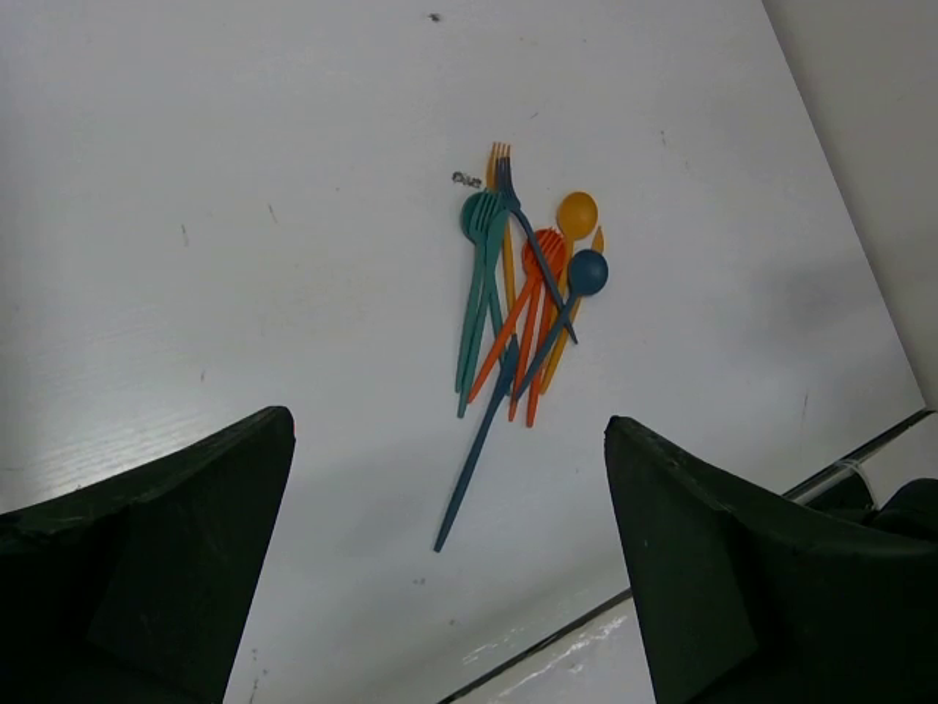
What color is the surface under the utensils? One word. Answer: White
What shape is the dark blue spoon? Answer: It has a rounded, oval bowl on a long, thin, straight handle.
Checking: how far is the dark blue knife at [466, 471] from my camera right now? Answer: 45.4 cm
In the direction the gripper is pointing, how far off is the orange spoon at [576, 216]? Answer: 36.7 cm
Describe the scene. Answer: A loose pile of colorful forks, spoons and knives lies on a scuffed white surface. The utensils are teal, orange-red, yellow-orange and dark blue, and many overlap. Two dark gripper fingers reach in from the bottom corners.
